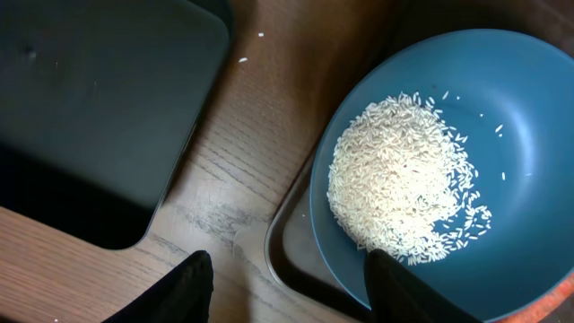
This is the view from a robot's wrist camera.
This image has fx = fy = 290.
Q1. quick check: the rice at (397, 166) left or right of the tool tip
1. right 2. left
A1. 1. right

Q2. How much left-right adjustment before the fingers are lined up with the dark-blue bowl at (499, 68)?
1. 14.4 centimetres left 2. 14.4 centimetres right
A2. 2. 14.4 centimetres right

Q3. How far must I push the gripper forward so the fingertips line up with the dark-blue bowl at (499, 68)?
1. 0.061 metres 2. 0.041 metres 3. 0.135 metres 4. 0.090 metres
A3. 3. 0.135 metres

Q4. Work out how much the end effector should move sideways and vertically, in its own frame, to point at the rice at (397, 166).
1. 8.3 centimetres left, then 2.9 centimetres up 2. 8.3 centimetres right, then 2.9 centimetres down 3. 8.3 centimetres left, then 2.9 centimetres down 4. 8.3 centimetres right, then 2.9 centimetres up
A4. 2. 8.3 centimetres right, then 2.9 centimetres down

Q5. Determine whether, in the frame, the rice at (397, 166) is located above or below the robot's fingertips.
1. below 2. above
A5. 2. above

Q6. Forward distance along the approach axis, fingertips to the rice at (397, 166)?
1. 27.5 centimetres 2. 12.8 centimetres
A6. 2. 12.8 centimetres

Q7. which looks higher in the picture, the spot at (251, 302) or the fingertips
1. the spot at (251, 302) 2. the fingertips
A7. 2. the fingertips

